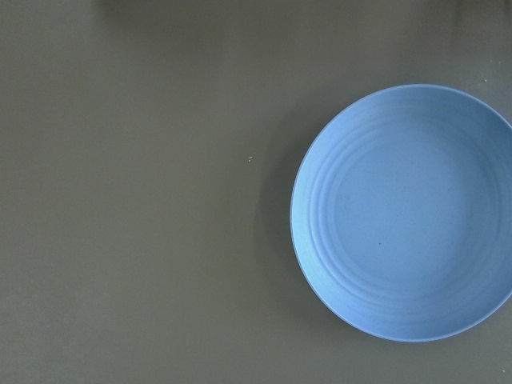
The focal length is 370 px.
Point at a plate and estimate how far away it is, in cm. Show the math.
Location: (321, 201)
Edges: (401, 86), (401, 341)
Apparent size = 341 - 86 = 255 px
Actual size ≈ 22.4 cm
Distance = focal length · actual size / apparent size = 370 · 22.4 / 255 = 32.5 cm
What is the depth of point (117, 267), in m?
0.339
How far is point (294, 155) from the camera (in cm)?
34.4
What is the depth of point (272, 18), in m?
0.335
